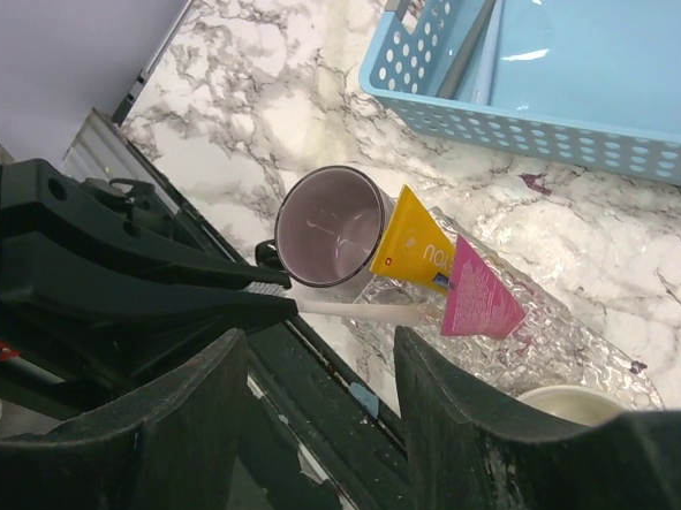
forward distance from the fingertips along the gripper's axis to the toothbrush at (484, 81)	278 mm
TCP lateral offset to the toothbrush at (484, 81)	127 mm to the right
